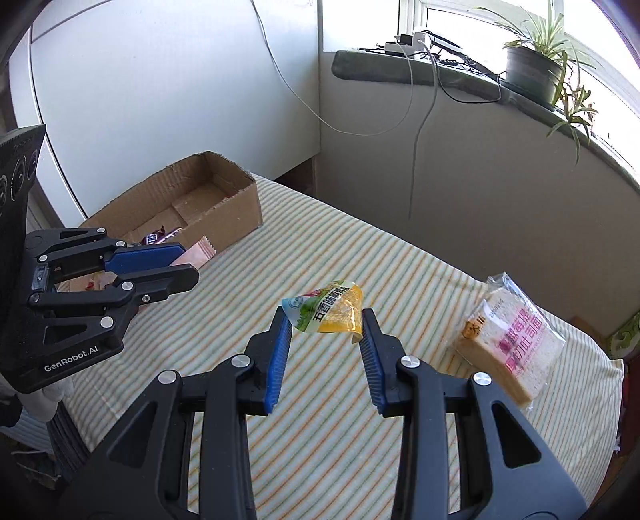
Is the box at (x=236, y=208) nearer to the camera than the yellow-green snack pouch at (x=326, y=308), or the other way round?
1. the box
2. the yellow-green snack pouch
2. the yellow-green snack pouch
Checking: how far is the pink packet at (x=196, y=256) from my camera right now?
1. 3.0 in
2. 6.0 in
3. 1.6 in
2. 6.0 in
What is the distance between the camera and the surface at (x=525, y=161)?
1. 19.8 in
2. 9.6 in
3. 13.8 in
3. 13.8 in
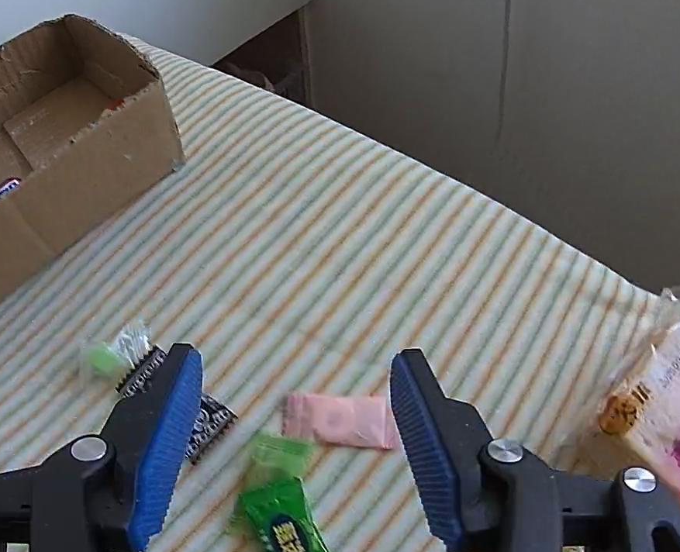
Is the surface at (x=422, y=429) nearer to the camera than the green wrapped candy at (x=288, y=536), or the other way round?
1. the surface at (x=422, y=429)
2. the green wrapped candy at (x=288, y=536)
1. the surface at (x=422, y=429)
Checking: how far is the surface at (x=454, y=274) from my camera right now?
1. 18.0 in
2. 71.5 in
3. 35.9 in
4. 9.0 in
4. 9.0 in
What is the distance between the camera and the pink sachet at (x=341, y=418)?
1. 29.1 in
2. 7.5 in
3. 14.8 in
2. 7.5 in
